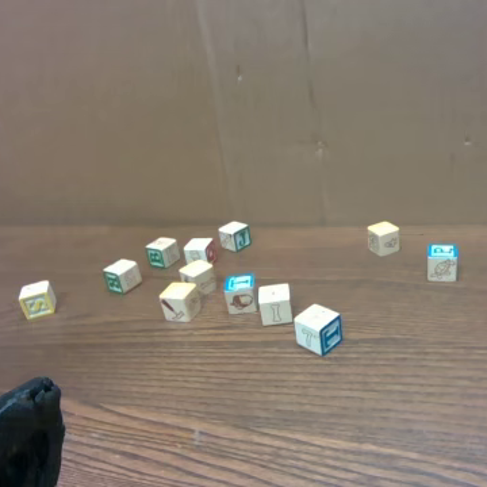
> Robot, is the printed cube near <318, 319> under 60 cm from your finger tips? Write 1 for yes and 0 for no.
1
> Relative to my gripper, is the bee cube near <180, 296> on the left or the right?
left
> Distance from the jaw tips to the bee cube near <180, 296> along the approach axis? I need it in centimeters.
roughly 32.1 cm
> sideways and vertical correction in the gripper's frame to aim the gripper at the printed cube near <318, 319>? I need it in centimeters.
right 2.4 cm / down 15.4 cm
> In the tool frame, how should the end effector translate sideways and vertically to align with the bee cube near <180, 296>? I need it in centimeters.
left 11.6 cm / down 17.2 cm
